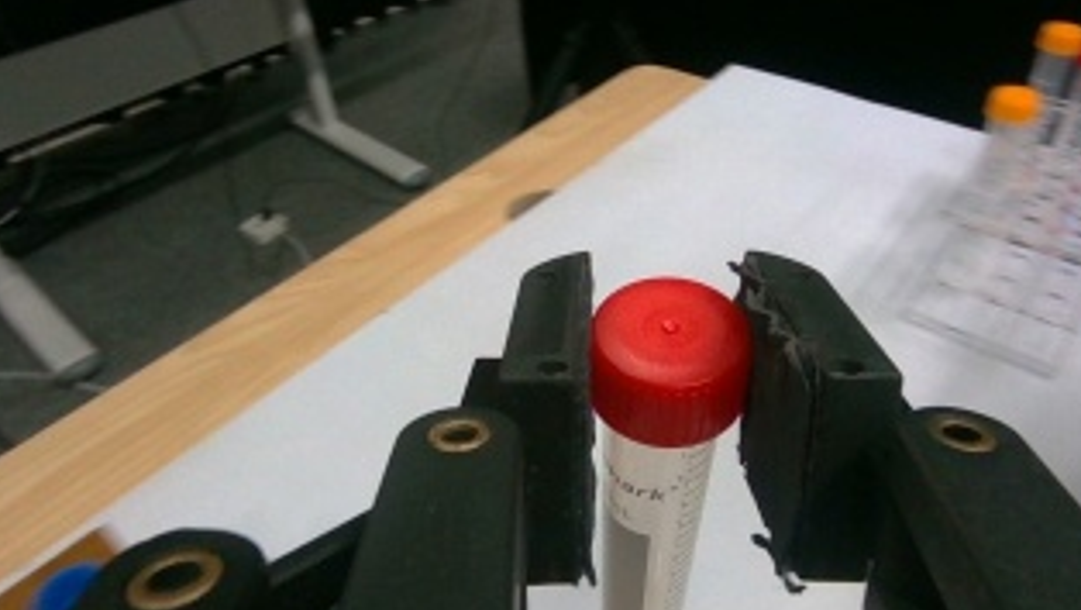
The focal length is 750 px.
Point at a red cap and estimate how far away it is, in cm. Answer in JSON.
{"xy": [669, 329], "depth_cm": 8.9}
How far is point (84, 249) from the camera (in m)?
1.52
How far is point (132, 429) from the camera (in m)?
0.39
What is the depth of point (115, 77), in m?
1.47
